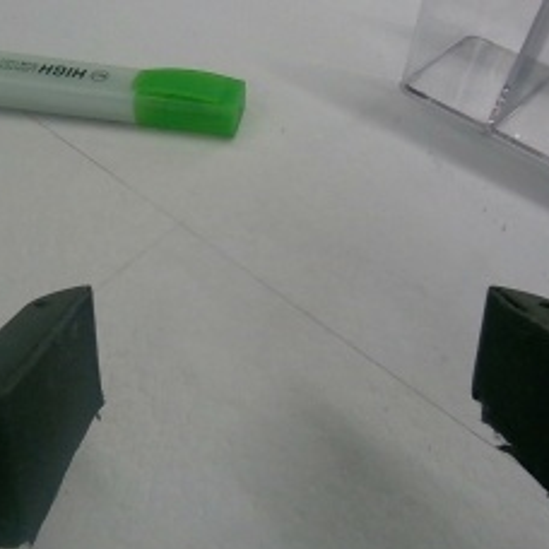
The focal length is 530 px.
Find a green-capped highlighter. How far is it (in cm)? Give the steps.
Location: (174, 99)
Opposite edges: (91, 116), (98, 66)
Size in the image = √((98 − 91)² + (116 − 66)²) = 50 px
Actual size ≈ 2.0 cm
Depth = focal length × actual size / size in the image = 530 × 2.0 / 50 = 21.2 cm
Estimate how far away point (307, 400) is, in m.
0.142
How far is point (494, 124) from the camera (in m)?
0.208
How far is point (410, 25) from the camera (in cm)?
25.2
